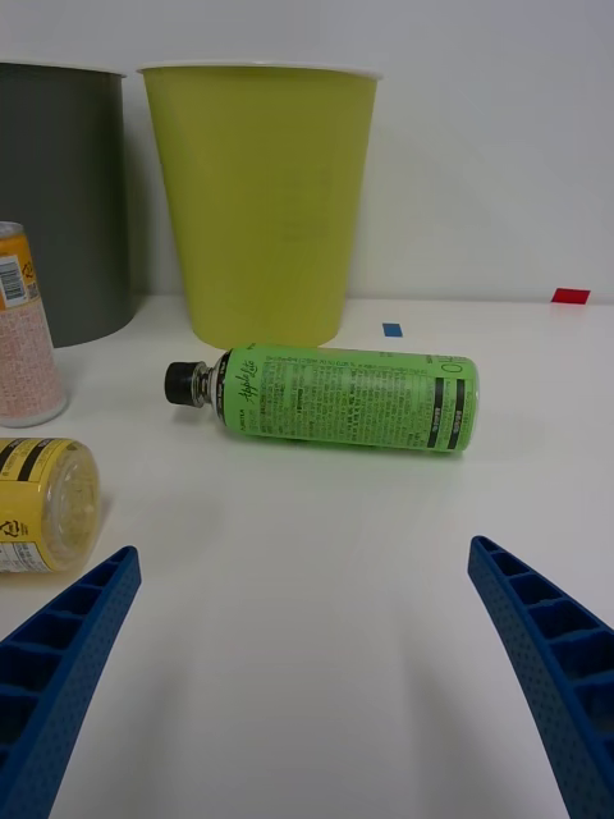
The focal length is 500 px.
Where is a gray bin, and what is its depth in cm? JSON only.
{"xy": [60, 149], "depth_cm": 40.1}
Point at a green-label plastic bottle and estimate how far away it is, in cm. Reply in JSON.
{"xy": [322, 393], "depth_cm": 31.4}
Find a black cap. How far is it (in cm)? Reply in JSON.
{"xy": [179, 379], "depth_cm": 34.2}
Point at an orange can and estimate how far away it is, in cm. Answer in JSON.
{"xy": [31, 385], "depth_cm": 34.7}
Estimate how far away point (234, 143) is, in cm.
37.1
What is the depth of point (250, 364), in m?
0.32
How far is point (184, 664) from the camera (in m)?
0.21
